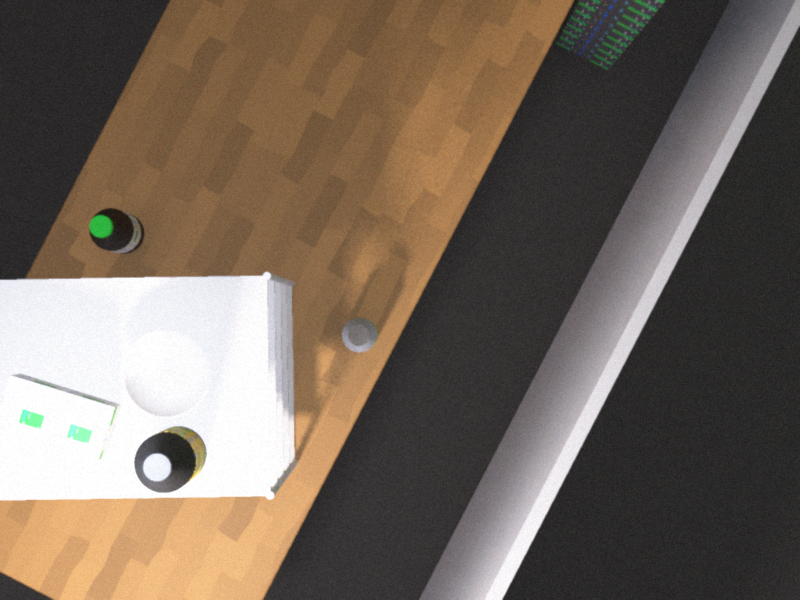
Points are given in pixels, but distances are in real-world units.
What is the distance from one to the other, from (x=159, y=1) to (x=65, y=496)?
1595 mm

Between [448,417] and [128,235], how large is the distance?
1.119 meters

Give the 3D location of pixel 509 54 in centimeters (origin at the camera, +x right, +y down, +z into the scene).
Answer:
(16.2, -36.3, 294.8)

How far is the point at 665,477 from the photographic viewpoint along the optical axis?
3.766 m

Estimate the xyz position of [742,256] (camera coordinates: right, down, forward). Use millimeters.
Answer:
(647, -82, 3769)

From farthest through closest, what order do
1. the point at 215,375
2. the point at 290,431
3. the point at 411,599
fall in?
1. the point at 411,599
2. the point at 290,431
3. the point at 215,375

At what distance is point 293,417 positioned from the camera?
9.630 ft

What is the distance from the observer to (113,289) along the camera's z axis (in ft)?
7.871

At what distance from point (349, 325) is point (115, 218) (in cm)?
36.1

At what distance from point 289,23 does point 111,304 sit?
0.713 m

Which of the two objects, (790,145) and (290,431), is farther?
(790,145)

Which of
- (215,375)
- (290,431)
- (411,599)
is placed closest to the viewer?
(215,375)

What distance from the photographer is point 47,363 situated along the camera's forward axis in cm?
239.8

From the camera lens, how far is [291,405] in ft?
9.630

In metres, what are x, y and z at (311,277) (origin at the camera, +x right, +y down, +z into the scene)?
(-0.131, -0.033, 2.946)

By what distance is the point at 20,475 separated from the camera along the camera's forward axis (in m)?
2.397

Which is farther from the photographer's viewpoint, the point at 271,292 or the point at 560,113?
the point at 560,113

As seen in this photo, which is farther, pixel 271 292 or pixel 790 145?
pixel 790 145

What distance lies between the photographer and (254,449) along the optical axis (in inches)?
94.37

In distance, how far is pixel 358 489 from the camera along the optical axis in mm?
3767

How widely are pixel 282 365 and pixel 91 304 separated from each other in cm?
46.0

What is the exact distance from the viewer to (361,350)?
2.836m

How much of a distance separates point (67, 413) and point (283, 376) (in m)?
0.527
